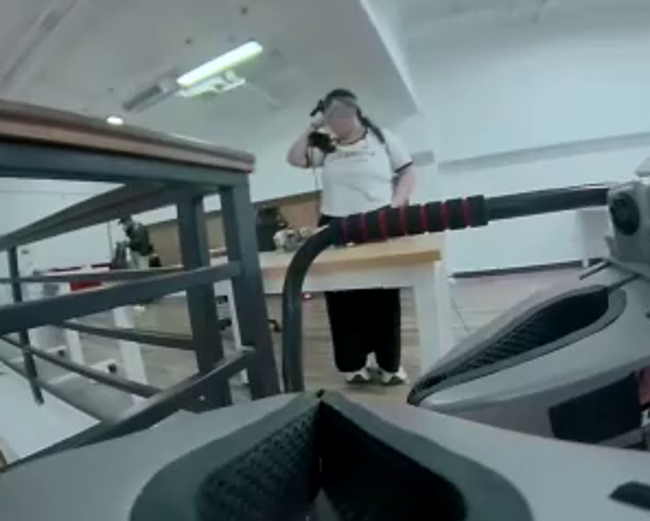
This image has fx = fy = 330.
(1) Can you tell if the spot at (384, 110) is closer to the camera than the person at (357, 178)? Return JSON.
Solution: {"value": false}
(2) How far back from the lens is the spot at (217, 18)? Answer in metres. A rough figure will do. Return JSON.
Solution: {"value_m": 3.10}
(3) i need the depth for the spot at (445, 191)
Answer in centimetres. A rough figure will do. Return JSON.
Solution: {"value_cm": 406}
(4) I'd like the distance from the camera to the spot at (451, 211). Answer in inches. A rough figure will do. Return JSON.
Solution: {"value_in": 15}
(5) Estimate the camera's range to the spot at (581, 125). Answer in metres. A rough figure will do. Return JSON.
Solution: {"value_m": 3.22}
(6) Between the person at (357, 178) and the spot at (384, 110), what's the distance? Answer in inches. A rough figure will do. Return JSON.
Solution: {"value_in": 121}
